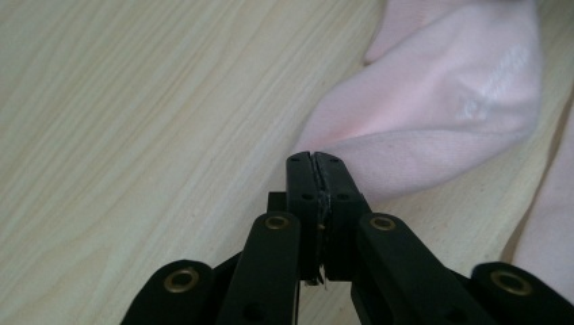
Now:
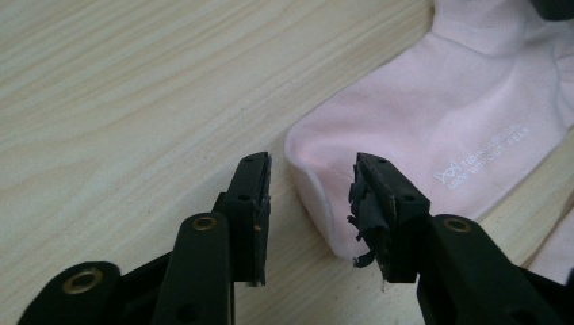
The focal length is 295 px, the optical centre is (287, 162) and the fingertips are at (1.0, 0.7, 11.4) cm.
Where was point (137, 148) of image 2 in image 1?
[135, 225]
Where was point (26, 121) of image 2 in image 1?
[44, 230]
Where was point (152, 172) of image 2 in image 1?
[153, 242]
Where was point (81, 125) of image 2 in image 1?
[86, 219]
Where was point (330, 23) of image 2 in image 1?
[268, 48]
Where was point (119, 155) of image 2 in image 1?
[123, 235]
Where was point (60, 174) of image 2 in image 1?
[82, 267]
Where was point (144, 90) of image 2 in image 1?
[126, 171]
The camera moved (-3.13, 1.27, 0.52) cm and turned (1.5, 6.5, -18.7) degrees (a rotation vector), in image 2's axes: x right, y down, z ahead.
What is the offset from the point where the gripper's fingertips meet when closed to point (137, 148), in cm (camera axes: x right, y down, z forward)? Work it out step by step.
Same point in image 1: (135, 225)
Lens distortion: small
Corrected for the turn = (135, 225) rotated by (-1.5, -6.5, 18.7) degrees = (75, 176)
Disparity in x = 75 - 137 = -62 px
Pixels from centre = 75 - 287 = -212 px
Depth = (focal length * move right - pixels from centre * move ahead) / disparity = (295 * (-3.13) - (-212) * 0.52) / (-62) = (-923.35 - (-110.24)) / (-62) = -813.11 / (-62) = 13.1 cm
Right of the camera = (x - centre x) * depth / focal length = (137 - 287) * 13.1 / 295 = -6.7 cm
Down from the camera = (y - centre y) * depth / focal length = (148 - 162) * 13.1 / 295 = -0.6 cm
Offset = (right, down, depth) - fingertips = (-6.7, -0.6, 13.1) - (1.0, 0.7, 11.4) = (-7.7, -1.3, 1.7) cm
Between the fingers? no
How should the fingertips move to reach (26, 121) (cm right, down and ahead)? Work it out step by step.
Same point in image 1: (44, 230)
Lens distortion: small
Corrected for the turn = (44, 230) rotated by (-1.5, -6.5, 18.7) degrees = (-31, 149)
Disparity in x = -31 - 26 = -57 px
Pixels from centre = -31 - 287 = -318 px
Depth = (focal length * move right - pixels from centre * move ahead) / disparity = (295 * (-3.13) - (-318) * 0.52) / (-57) = (-923.35 - (-165.36)) / (-57) = -757.99 / (-57) = 13.3 cm
Right of the camera = (x - centre x) * depth / focal length = (26 - 287) * 13.3 / 295 = -11.8 cm
Down from the camera = (y - centre y) * depth / focal length = (121 - 162) * 13.3 / 295 = -1.8 cm
Offset = (right, down, depth) - fingertips = (-11.8, -1.8, 13.3) - (1.0, 0.7, 11.4) = (-12.8, -2.5, 1.9) cm
Between the fingers? no
